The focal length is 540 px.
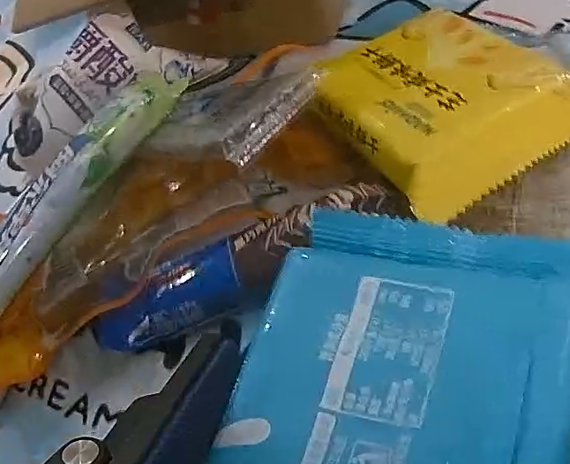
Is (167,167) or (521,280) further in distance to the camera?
(167,167)

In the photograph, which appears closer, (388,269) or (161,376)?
(388,269)

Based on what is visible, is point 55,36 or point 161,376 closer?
point 161,376

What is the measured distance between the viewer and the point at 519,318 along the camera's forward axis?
0.098m

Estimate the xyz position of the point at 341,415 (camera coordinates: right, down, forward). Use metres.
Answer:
(0.009, 0.034, 0.096)

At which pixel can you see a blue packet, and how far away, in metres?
[410, 429], 0.090 metres

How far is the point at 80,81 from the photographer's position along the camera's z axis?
8.46 inches

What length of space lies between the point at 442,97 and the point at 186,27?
0.158 metres

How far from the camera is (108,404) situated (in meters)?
0.164

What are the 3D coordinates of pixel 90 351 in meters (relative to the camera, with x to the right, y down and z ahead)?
(-0.070, 0.041, 0.179)

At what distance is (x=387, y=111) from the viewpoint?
0.164 meters

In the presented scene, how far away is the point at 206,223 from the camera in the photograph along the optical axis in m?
0.181

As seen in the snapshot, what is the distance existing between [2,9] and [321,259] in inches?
19.51

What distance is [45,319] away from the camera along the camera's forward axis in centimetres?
17.4

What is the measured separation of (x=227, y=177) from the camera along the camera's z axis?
0.643ft

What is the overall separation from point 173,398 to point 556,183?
12.5cm

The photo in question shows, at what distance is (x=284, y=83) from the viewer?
0.558ft

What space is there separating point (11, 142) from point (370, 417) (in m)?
0.292
